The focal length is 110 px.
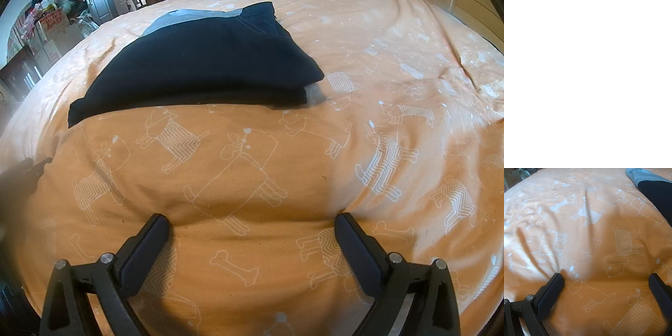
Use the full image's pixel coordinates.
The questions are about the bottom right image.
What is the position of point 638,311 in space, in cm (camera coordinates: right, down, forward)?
(4.0, 5.2, 7.3)

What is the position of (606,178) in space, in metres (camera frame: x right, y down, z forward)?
(0.051, -0.246, 0.294)

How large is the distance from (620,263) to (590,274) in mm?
32

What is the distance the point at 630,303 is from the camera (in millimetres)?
80

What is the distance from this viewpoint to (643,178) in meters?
0.224

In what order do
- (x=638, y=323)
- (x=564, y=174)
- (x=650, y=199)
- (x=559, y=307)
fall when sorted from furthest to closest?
(x=564, y=174)
(x=650, y=199)
(x=559, y=307)
(x=638, y=323)

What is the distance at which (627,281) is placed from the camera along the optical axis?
93 mm

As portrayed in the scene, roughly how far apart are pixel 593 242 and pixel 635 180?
0.261 metres

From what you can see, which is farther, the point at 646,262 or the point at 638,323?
the point at 646,262

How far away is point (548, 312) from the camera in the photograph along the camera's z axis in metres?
0.077

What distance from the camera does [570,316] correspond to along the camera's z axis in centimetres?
8.3

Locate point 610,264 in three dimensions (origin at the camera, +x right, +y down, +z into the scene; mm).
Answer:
(22, 12, 105)

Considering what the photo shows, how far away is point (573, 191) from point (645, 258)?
21.4cm

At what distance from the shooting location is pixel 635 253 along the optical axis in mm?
106

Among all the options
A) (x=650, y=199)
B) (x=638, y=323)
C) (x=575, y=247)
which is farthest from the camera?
(x=650, y=199)

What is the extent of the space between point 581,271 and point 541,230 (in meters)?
0.095

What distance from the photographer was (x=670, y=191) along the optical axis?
15.9 centimetres

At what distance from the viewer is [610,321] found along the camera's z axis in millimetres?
74

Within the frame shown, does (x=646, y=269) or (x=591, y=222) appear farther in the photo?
(x=591, y=222)

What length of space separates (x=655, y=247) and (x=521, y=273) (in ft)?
0.539

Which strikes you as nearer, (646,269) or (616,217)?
(646,269)

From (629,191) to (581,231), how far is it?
16.8 cm

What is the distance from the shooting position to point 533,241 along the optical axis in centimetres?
14.1
